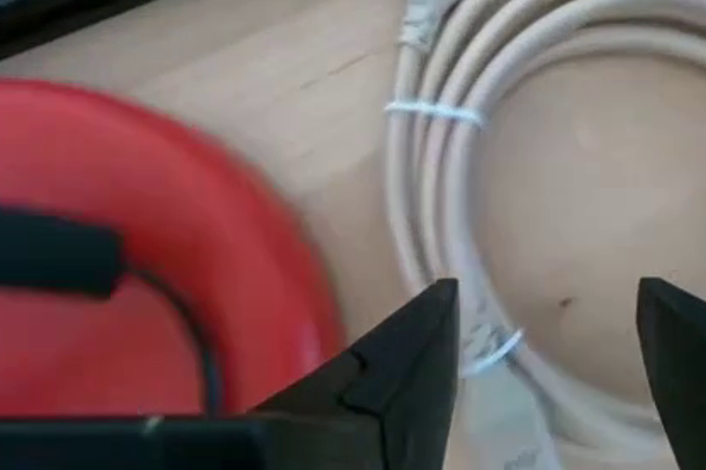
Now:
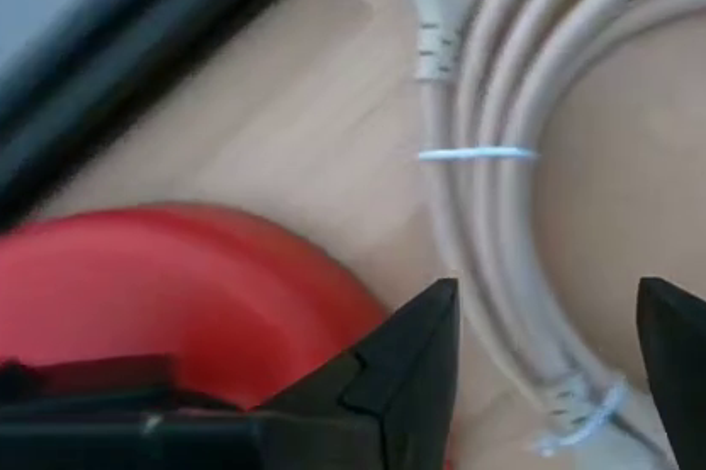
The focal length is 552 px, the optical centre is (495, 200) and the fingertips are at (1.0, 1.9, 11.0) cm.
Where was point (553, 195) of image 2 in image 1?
[489, 168]
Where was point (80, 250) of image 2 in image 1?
[31, 111]
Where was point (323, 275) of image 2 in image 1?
[272, 194]
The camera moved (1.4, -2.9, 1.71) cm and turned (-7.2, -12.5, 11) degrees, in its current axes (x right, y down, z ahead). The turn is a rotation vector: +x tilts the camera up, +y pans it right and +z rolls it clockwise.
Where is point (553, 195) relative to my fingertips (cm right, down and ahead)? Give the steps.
Match in image 1: (489, 168)
Lens distortion: small
With the camera's turn undone = (489, 168) rotated by (7.2, 12.5, -11) degrees = (598, 86)
Shift in y = 86 - 195 = -109 px
Pixels from centre = 86 - 200 = -114 px
Depth = (focal length * move down - pixels from centre * move ahead) / shift = (552 * (-2.9) - (-114) * 1.71) / (-109) = (-1600.8 - (-194.94)) / (-109) = -1405.86 / (-109) = 12.9 cm
Right of the camera = (x - centre x) * depth / focal length = (553 - 495) * 12.9 / 552 = 1.4 cm
Down from the camera = (y - centre y) * depth / focal length = (195 - 200) * 12.9 / 552 = -0.1 cm
From the fingertips = (right, down, depth) - fingertips = (1.4, -0.1, 12.9) - (1.0, 1.9, 11.0) = (0.4, -2.0, 1.9) cm
Would closing now pinch that exact spot? no
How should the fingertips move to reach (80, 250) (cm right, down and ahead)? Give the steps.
Match in image 1: (31, 111)
Lens distortion: small
With the camera's turn undone = (31, 111) rotated by (7.2, 12.5, -11) degrees = (188, 126)
Shift in y = 126 - 250 = -124 px
Pixels from centre = 126 - 200 = -74 px
Depth = (focal length * move down - pixels from centre * move ahead) / shift = (552 * (-2.9) - (-74) * 1.71) / (-124) = (-1600.8 - (-126.54)) / (-124) = -1474.26 / (-124) = 11.9 cm
Right of the camera ~ -9.1 cm
Down from the camera ~ 1.1 cm
From the fingertips = (right, down, depth) - fingertips = (-9.1, 1.1, 11.9) - (1.0, 1.9, 11.0) = (-10.1, -0.8, 0.9) cm
Would closing now pinch that exact spot? no
